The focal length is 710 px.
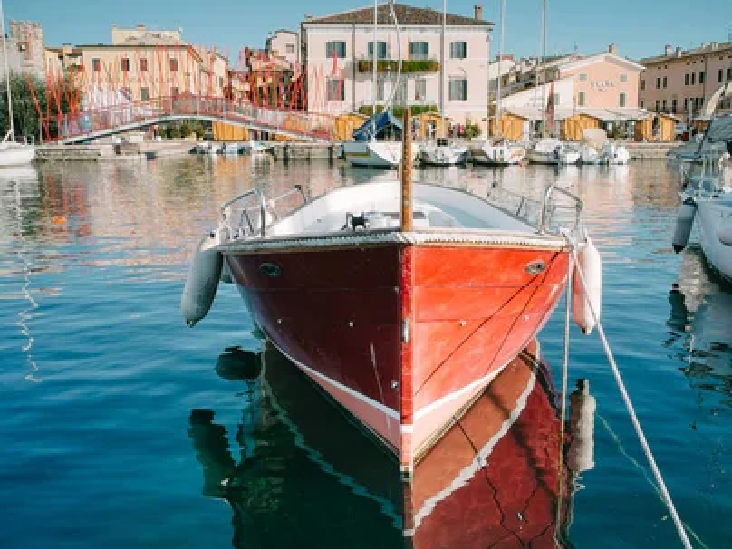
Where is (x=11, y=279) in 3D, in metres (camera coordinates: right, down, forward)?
(-6.51, 0.10, 13.37)

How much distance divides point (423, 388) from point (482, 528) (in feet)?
3.75

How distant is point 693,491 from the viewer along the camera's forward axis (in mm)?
5465

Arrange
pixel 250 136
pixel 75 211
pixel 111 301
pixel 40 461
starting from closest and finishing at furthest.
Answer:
pixel 40 461, pixel 111 301, pixel 75 211, pixel 250 136

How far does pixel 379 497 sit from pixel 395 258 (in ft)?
6.20

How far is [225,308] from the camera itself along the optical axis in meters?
11.5

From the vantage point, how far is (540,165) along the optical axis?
49.0 meters

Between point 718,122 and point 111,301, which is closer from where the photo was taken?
point 111,301

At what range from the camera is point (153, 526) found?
5224 mm

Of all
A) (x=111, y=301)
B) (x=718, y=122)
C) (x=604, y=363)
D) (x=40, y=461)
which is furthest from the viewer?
(x=718, y=122)

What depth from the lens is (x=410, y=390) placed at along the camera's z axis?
5497 millimetres

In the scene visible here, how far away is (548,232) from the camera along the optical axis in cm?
703

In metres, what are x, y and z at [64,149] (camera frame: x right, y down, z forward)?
(-20.98, -8.73, 50.31)

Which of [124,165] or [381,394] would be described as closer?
[381,394]

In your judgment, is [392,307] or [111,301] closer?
[392,307]

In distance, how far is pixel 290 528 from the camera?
5154mm

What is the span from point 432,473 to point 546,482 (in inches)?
36.3

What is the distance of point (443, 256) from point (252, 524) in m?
2.41

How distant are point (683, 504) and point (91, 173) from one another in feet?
132

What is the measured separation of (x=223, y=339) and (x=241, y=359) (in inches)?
35.6

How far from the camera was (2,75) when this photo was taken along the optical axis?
64.0 meters

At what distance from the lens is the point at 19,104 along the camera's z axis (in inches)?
2178

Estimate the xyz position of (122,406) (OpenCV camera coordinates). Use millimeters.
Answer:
(-2497, 1357, 7418)
